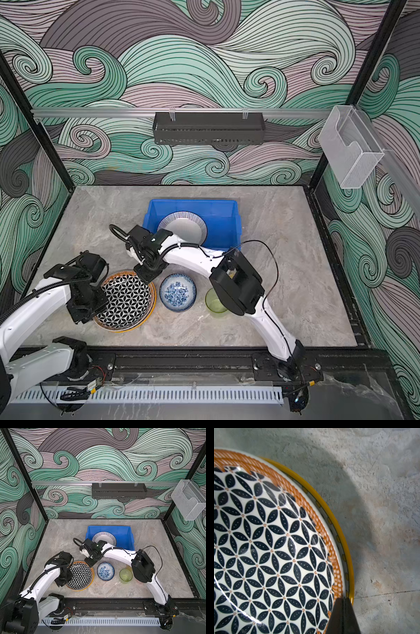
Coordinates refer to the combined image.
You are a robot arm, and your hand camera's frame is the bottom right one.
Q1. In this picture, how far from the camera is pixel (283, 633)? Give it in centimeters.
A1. ~15.0 centimeters.

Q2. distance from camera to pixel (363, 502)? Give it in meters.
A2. ~0.119 meters.

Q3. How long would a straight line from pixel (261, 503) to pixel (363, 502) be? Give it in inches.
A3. ~3.9 inches.

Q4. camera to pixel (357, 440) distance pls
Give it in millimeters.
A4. ~113 millimeters.

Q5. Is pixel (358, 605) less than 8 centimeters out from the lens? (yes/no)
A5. No.

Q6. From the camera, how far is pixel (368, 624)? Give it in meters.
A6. ~0.135 meters.

